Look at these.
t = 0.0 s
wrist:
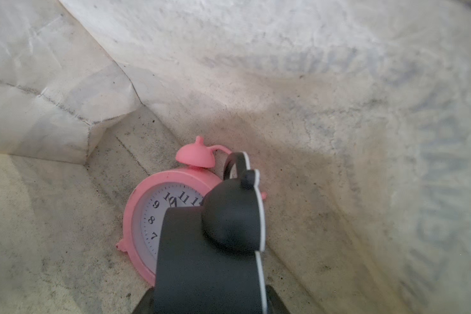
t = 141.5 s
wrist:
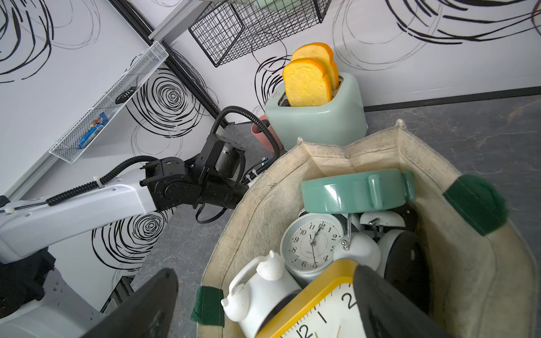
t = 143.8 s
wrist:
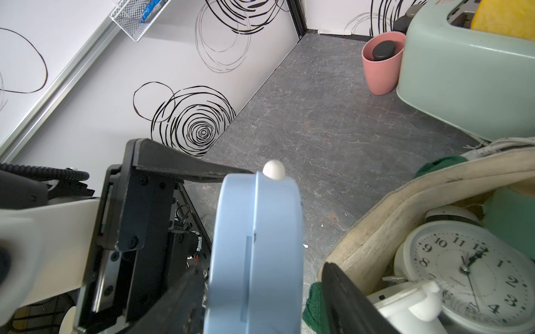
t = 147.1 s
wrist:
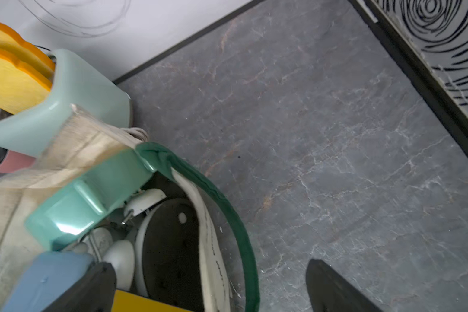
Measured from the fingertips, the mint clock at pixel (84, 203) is 126 mm away.
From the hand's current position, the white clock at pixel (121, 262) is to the left.
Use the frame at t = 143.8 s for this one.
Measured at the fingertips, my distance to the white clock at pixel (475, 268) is 245 mm.
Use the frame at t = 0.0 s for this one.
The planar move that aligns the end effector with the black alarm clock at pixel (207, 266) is 1 mm to the left and 23 mm up.
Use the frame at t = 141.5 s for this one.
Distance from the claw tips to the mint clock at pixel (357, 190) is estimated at 147 mm.
